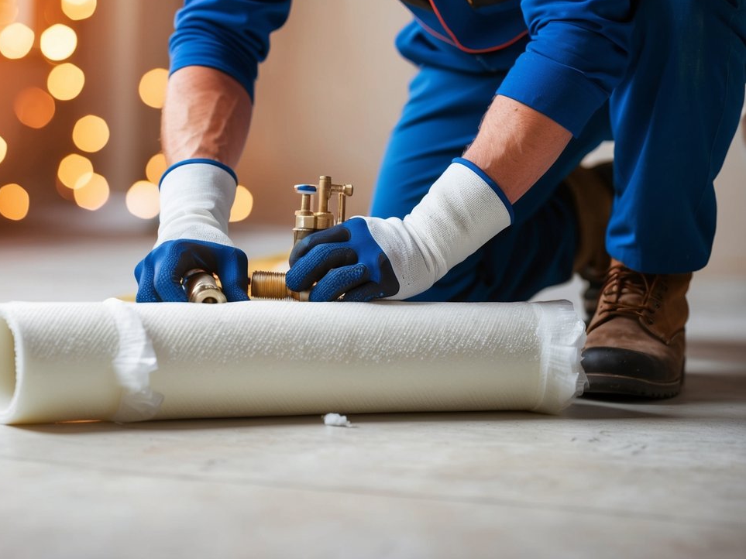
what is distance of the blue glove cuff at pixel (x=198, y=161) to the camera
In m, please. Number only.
1.84
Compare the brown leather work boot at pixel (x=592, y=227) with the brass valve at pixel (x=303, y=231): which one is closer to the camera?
brass valve
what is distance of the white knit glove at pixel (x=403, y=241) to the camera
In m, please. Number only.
1.62
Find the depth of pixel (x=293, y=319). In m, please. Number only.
1.54
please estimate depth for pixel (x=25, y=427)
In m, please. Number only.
1.51
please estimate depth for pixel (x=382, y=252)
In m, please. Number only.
1.60
